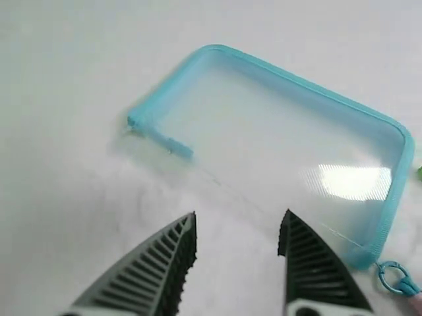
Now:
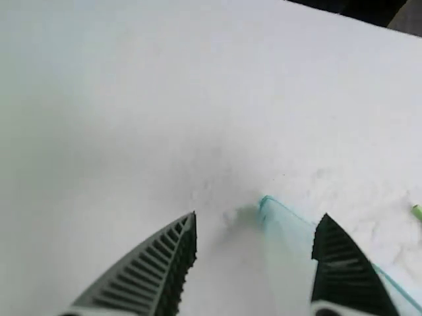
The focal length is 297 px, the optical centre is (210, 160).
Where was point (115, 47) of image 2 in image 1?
out of view
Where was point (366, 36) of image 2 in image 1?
out of view
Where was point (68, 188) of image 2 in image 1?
out of view
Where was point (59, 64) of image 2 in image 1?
out of view
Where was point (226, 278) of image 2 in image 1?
out of view
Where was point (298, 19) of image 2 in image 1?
out of view
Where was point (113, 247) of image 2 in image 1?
out of view
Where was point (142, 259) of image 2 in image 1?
on the gripper
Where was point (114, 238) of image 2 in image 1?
out of view
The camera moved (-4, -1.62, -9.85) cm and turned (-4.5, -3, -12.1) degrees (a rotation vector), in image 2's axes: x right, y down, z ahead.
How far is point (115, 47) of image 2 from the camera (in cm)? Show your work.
In image 1: out of view, so can't triangulate
Depth by eye ≈ 35.4 cm
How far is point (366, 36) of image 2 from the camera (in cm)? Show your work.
In image 1: out of view, so can't triangulate
Depth by eye ≈ 34.4 cm
